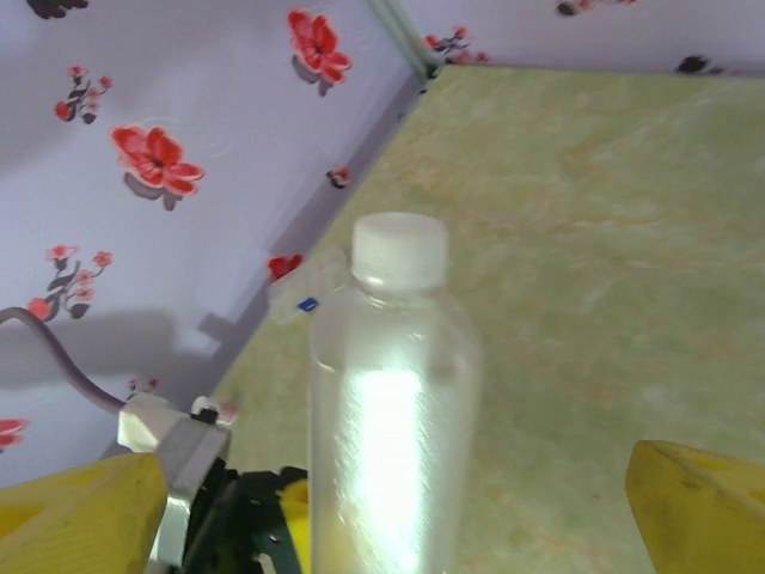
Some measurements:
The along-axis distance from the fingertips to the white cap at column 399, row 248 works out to 0.06 metres.
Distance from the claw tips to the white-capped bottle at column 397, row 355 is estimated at 0.05 metres.
